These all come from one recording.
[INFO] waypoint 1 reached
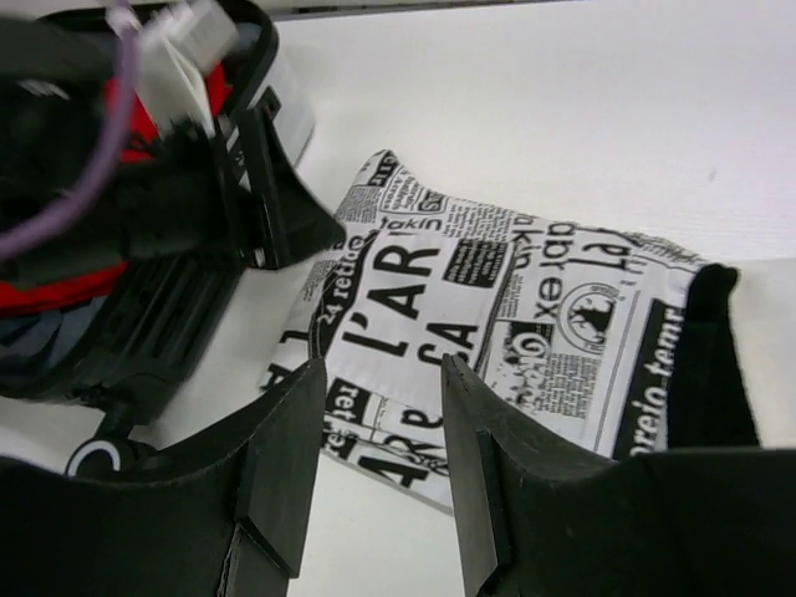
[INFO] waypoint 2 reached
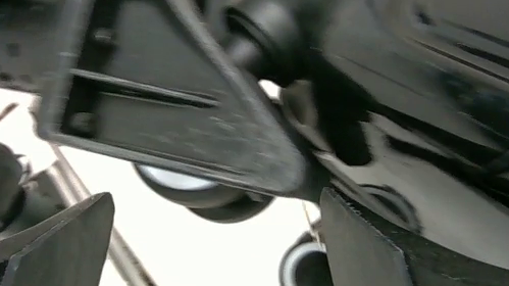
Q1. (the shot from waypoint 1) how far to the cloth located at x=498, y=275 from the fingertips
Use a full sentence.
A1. The separation between the fingertips and the cloth located at x=498, y=275 measures 236 millimetres.

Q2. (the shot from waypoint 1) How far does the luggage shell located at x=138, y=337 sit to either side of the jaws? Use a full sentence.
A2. Seen from the wrist camera, the luggage shell located at x=138, y=337 is offset from the fingertips by 197 millimetres to the left.

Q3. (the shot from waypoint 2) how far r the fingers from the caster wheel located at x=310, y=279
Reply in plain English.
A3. Distance from the fingertips to the caster wheel located at x=310, y=279: 198 millimetres.

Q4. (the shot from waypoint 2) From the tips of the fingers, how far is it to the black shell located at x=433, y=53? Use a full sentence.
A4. From the fingertips, the distance to the black shell located at x=433, y=53 comes to 87 millimetres.

